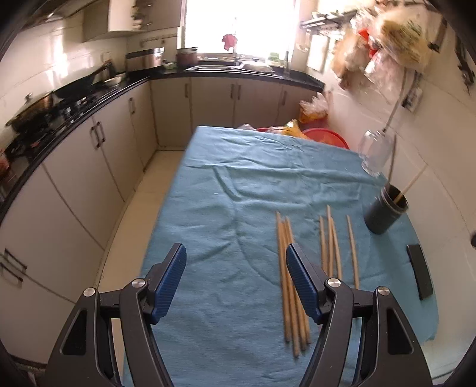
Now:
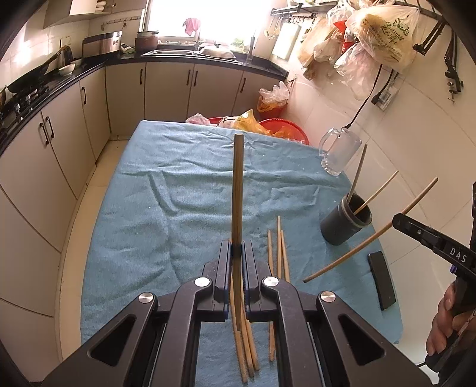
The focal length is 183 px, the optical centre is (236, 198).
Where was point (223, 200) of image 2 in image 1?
[280, 191]
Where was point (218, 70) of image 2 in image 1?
[260, 84]
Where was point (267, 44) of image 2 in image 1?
[301, 57]
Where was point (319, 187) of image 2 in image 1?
[361, 185]
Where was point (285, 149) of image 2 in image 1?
[329, 152]
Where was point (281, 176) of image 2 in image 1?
[328, 174]
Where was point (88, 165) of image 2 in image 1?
[136, 171]
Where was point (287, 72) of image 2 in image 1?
[323, 84]
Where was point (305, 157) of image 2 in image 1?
[347, 159]
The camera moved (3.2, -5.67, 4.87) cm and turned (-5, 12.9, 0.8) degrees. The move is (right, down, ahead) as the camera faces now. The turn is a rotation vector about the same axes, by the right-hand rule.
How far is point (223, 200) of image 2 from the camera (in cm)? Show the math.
Match in image 1: (280, 191)
Lens distortion: small
With the camera's turn undone = (280, 191) rotated by (5, -12.9, -0.8) degrees = (238, 175)
Shift in y = 175 - 200 = -25 px
Pixels from centre = 175 - 198 = -23 px
Depth = (focal length * move down - pixels from centre * move ahead) / shift = (183 * (-5.67) - (-23) * 4.87) / (-25) = (-1037.61 - (-112.01)) / (-25) = -925.6 / (-25) = 37.0 cm
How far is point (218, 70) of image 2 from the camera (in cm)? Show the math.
Match in image 1: (260, 84)
Lens distortion: too large to triangulate
Estimated depth ~ 109.2 cm
